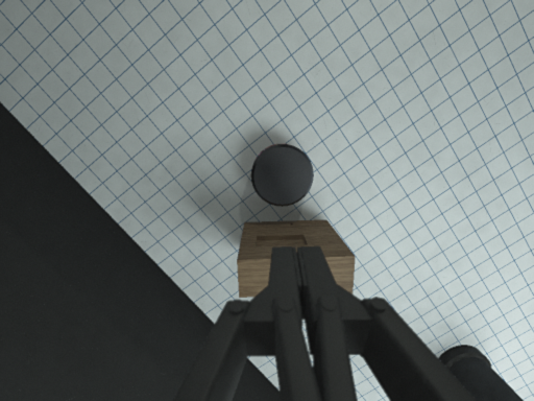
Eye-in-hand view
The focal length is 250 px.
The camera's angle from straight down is 14°.
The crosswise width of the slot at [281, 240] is 3.2 centimetres.
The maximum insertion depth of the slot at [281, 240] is 0.7 centimetres.
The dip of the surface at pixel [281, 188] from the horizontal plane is 0°.
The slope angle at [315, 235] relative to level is 90°.
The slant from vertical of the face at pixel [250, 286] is 90°.
